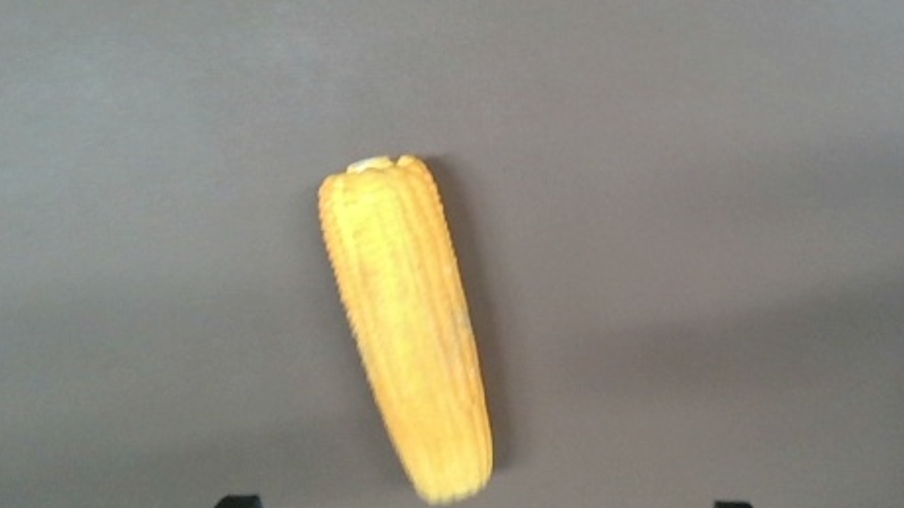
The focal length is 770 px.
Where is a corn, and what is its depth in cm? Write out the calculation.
Pixel: (406, 327)
Opposite edges: (364, 160), (465, 499)
Size in the image = sqrt((465 - 364)^2 + (499 - 160)^2) = 354 px
Actual size: about 16.0 cm
Distance = focal length * actual size / size in the image = 770 * 16.0 / 354 = 34.8 cm
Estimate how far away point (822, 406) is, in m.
0.371
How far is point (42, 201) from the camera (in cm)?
35.2
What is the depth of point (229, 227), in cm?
35.5
